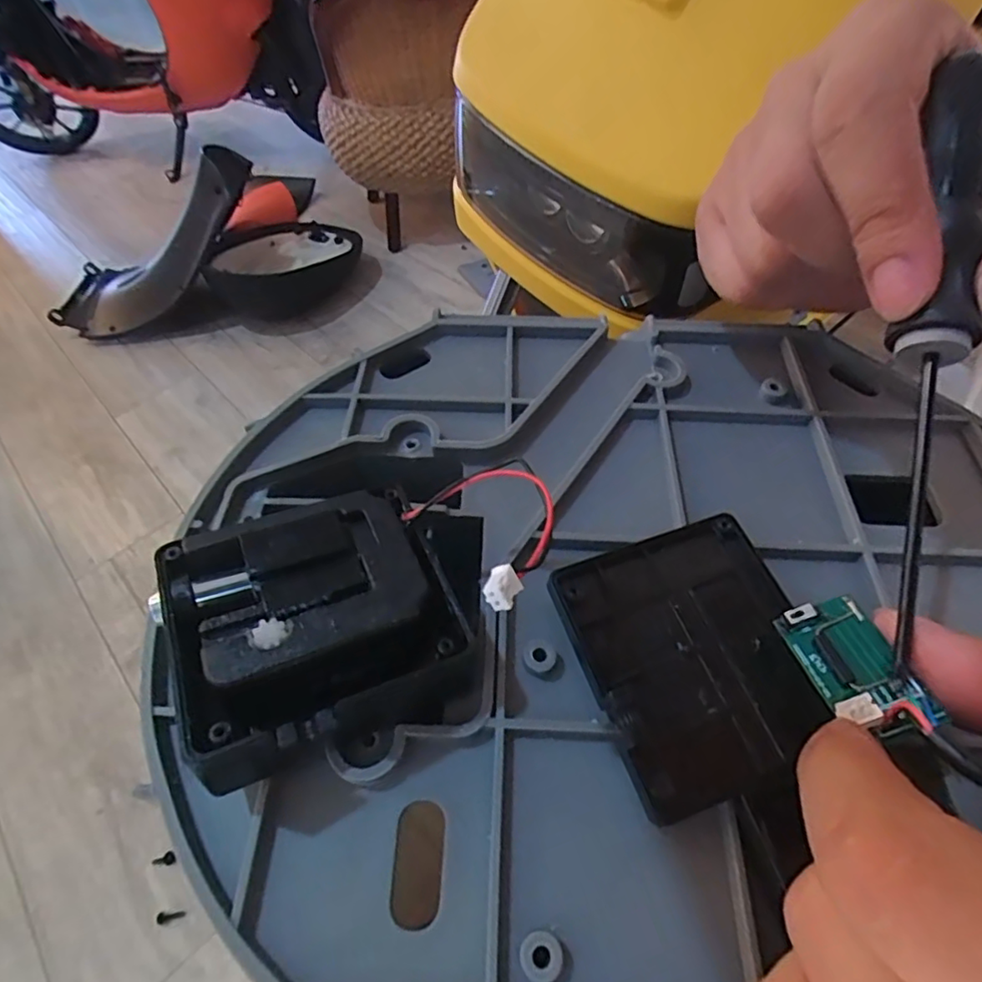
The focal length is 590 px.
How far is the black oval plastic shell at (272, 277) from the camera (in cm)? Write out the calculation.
Endpoints: (201, 275), (362, 252)
Physical size ≈ 39.6 cm
Apparent size = √((362 − 201)² + (275 − 252)²) = 163 px
Distance = focal length × physical size ÷ apparent size = 590 × 39.6 ÷ 163 = 143.3 cm
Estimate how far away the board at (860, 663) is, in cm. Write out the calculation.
Endpoints: (822, 601), (929, 732)
Physical size ≈ 3.6 cm
Apparent size = √((929 − 822)² + (732 − 601)²) = 169 px
Distance = focal length × physical size ÷ apparent size = 590 × 3.6 ÷ 169 = 12.6 cm
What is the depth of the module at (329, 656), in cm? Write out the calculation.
Endpoints: (162, 622), (479, 622)
Physical size ≈ 7.2 cm
Apparent size = 479 − 162 = 317 px
Distance = focal length × physical size ÷ apparent size = 590 × 7.2 ÷ 317 = 13.4 cm
